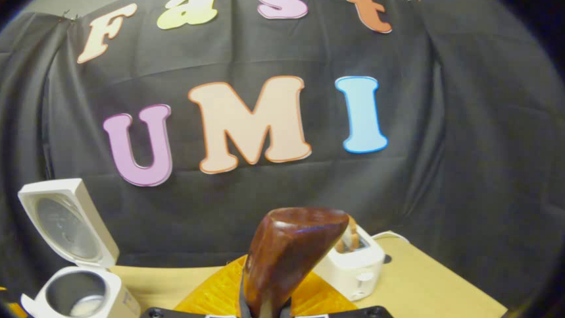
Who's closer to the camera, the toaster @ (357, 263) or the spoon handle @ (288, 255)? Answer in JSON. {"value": "spoon handle"}
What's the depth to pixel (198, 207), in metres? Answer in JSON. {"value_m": 0.630}
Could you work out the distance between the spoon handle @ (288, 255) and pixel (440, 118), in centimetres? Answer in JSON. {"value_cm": 98.0}
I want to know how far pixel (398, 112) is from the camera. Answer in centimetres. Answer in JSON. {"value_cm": 70.5}
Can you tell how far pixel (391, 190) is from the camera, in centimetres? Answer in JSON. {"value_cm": 70.8}
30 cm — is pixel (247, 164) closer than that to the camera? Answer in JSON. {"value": false}
